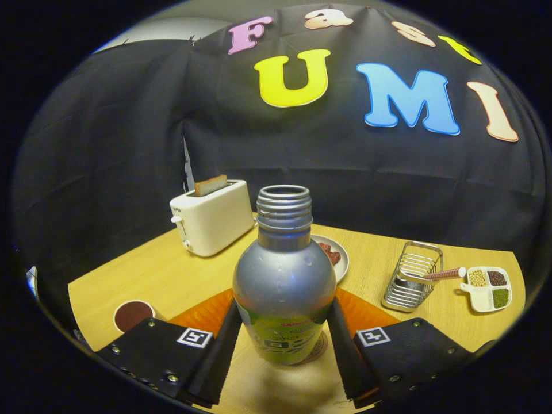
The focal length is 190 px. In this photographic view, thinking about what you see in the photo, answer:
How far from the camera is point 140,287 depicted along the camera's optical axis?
33.5 centimetres

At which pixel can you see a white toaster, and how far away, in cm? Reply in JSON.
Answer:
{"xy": [213, 221], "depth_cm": 44.5}

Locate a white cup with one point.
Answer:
(133,316)

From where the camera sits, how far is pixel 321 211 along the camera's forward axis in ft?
2.13

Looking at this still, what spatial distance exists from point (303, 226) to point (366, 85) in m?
0.59

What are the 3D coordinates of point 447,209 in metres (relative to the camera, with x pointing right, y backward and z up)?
(0.515, -0.393, -0.001)

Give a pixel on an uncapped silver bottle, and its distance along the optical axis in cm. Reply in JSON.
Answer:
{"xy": [283, 282], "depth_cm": 8.5}

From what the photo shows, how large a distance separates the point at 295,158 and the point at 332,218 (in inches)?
10.62

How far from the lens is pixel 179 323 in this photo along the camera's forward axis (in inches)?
3.02

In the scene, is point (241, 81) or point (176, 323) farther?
point (241, 81)

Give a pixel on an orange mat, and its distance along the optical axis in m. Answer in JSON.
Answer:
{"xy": [201, 315], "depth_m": 0.090}

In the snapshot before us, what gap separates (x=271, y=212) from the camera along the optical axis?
87 millimetres

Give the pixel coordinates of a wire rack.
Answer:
(411,278)

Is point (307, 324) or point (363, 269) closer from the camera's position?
point (307, 324)

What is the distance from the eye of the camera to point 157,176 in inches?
32.42

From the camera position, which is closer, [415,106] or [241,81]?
[415,106]

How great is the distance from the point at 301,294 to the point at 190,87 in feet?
3.76

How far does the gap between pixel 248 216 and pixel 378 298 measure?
41.8cm

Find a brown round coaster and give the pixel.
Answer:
(318, 351)

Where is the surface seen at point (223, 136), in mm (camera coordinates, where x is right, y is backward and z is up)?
(-237, -766, 360)

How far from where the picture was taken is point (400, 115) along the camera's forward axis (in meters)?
0.39

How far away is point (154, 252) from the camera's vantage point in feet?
1.62

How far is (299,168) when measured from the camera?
63.3cm
